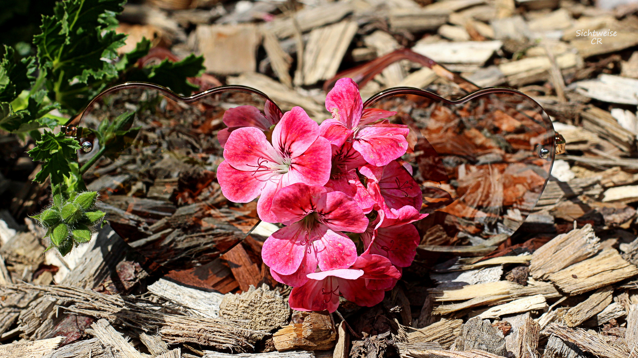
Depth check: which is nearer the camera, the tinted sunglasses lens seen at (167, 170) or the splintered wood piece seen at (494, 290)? The splintered wood piece.
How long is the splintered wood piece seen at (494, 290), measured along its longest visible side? About 3.5 cm.
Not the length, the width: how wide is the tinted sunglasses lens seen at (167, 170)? About 6.3 cm.
